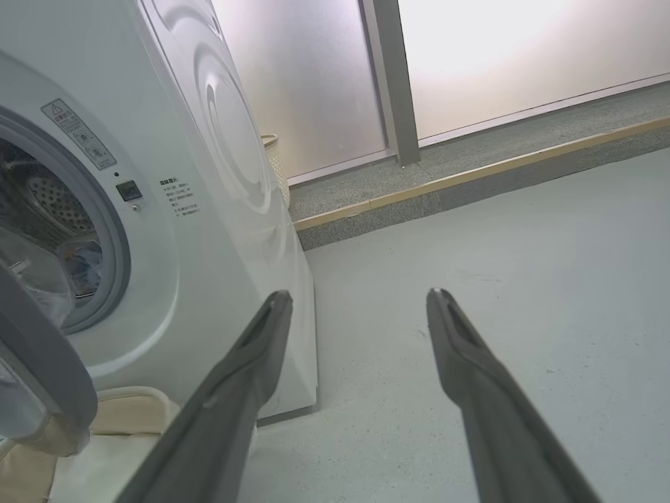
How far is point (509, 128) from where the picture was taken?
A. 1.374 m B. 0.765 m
A. 1.374 m

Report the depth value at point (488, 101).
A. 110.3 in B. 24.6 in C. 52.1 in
C. 52.1 in

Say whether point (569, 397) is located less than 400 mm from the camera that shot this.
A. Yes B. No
B. No

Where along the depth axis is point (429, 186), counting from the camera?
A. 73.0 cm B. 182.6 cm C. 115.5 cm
C. 115.5 cm

